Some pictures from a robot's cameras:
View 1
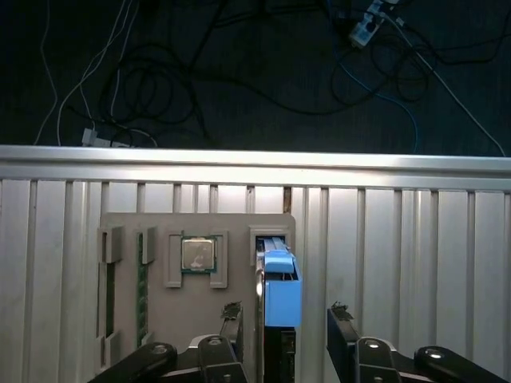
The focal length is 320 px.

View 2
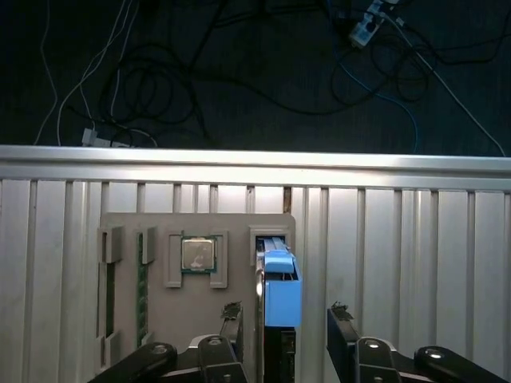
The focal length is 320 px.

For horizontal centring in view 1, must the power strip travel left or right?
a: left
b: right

a

